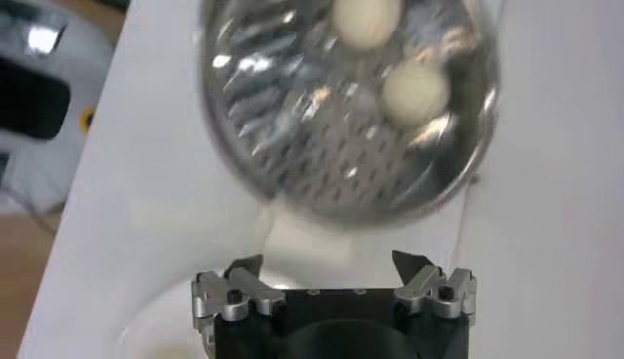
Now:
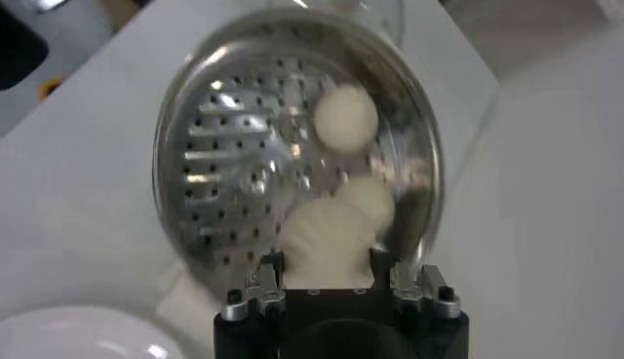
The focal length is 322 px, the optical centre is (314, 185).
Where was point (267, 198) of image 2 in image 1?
[319, 122]
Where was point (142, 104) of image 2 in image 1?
[171, 88]
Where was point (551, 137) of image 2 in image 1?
out of view
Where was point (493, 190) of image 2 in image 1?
[543, 36]
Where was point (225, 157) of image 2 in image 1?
[267, 98]
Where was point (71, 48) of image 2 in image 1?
[85, 74]
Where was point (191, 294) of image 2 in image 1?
[289, 222]
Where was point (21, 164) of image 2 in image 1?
[102, 179]
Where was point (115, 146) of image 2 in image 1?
[166, 135]
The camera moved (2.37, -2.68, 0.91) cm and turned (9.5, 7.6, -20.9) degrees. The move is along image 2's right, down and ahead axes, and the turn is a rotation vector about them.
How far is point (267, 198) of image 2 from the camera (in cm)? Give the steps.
In image 1: (319, 122)
Lens distortion: small
Without the rotation = (319, 122) rotated by (-9.5, -7.6, 20.9) degrees = (290, 173)
Disparity in y = 173 - 198 = -25 px
Pixels from centre = 173 - 185 = -12 px
Depth = (focal length × move down - pixels from centre × move ahead) / disparity = (322 × (-2.68) - (-12) × 0.91) / (-25) = (-862.96 - (-10.92)) / (-25) = -852.04 / (-25) = 34.1 cm
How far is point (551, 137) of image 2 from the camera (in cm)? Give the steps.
In image 1: out of view, so can't triangulate
Depth by eye ≈ 57.6 cm
